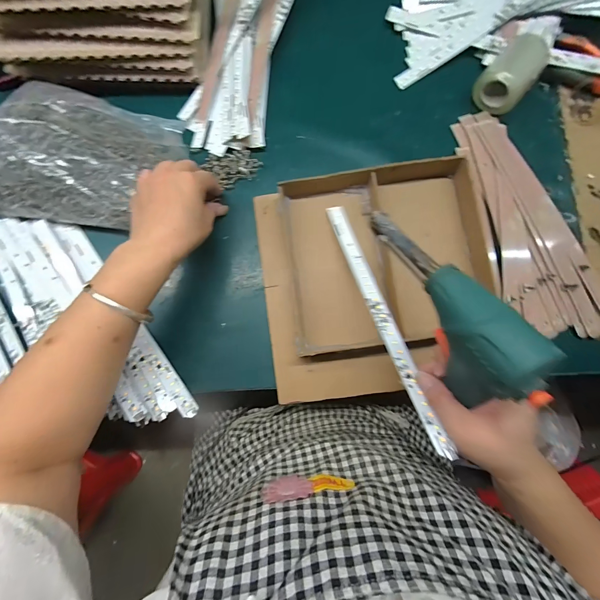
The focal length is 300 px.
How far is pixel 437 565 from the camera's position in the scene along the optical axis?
6.76 inches

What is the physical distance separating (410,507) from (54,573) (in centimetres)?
23.0

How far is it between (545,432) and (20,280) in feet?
2.90

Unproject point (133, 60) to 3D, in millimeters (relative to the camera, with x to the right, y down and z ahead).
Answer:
(-206, -297, 375)

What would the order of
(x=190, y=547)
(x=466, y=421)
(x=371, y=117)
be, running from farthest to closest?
(x=371, y=117), (x=466, y=421), (x=190, y=547)

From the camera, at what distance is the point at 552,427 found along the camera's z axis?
567 mm

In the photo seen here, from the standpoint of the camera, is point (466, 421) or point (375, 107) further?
point (375, 107)

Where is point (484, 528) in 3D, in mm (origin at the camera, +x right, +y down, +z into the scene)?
(127, 158, 209)

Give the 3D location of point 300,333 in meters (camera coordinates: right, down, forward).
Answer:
(0.001, 0.039, 0.356)

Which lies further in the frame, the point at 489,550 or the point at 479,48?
the point at 479,48

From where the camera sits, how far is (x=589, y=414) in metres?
1.04

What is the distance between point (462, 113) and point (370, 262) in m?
0.24

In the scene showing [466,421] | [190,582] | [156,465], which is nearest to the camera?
[190,582]

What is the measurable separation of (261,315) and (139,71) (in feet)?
1.14

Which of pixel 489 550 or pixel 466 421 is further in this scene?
pixel 466 421

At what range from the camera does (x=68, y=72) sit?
39.1 centimetres

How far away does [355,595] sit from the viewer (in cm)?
15.4

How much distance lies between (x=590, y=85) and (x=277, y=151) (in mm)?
394

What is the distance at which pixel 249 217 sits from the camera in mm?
387

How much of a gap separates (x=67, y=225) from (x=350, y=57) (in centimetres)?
43.2

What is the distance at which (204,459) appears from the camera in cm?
42.5

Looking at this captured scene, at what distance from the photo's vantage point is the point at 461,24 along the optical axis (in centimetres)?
39.1

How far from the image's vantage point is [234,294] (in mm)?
372
